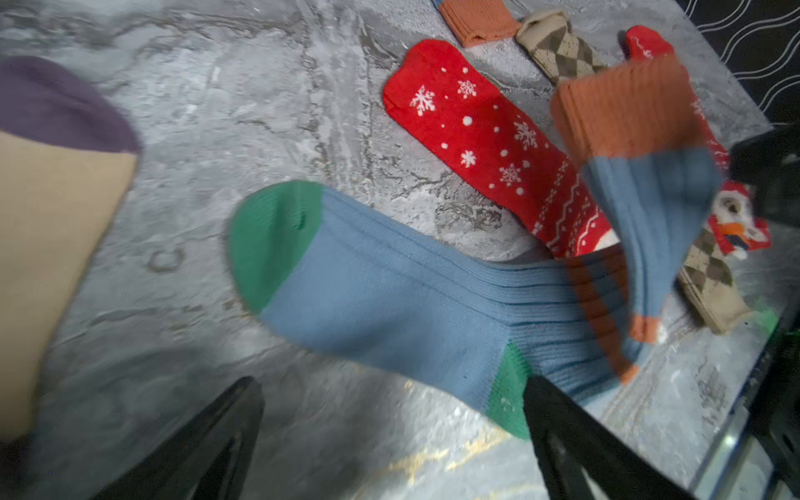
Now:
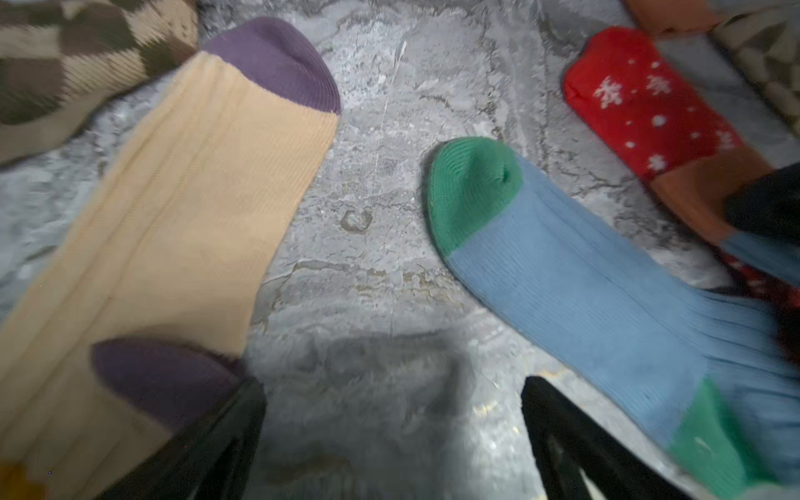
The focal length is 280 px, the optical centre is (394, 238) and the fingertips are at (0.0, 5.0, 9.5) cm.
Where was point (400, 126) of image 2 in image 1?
[214, 155]
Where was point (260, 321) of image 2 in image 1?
[50, 390]
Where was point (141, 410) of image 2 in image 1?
out of view
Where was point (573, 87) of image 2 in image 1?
[390, 100]
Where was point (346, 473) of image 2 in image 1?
out of view
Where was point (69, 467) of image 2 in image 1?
out of view
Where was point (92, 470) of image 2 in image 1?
out of view
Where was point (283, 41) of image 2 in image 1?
[52, 82]
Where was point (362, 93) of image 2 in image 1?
[168, 125]
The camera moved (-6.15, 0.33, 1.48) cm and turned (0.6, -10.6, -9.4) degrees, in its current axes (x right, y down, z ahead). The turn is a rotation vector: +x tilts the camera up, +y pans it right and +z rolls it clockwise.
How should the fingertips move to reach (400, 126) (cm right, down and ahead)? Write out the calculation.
Match in image 1: (214, 155)
Lens distortion: small
With the camera's turn undone = (214, 155) rotated by (-0.6, 10.6, 9.4) degrees = (294, 144)
Parallax in x = 294 - 400 = -106 px
Pixels from centre = 294 - 394 = -100 px
Depth = (focal length * move right - pixels from centre * move ahead) / parallax = (280 * (-6.15) - (-100) * 1.48) / (-106) = (-1722 - (-148)) / (-106) = -1574 / (-106) = 14.8 cm
Right of the camera ≈ 0.3 cm
Down from the camera ≈ -5.5 cm
Offset = (right, down, depth) - fingertips = (0.3, -5.5, 14.8) - (0.0, 5.0, 9.5) = (0.3, -10.5, 5.3) cm
Would closing now pinch that exact spot? no
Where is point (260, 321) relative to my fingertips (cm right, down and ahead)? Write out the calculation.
Match in image 1: (50, 390)
Lens distortion: small
With the camera's turn undone = (50, 390) rotated by (-0.6, 10.6, 9.4) degrees = (140, 322)
Parallax in x = 140 - 260 = -120 px
Pixels from centre = 140 - 394 = -254 px
Depth = (focal length * move right - pixels from centre * move ahead) / parallax = (280 * (-6.15) - (-254) * 1.48) / (-120) = (-1722 - (-375.92)) / (-120) = -1346.08 / (-120) = 11.2 cm
Right of the camera ≈ -5.4 cm
Down from the camera ≈ 3.1 cm
Offset = (right, down, depth) - fingertips = (-5.4, 3.1, 11.2) - (0.0, 5.0, 9.5) = (-5.4, -1.9, 1.7) cm
Would closing now pinch that exact spot? no
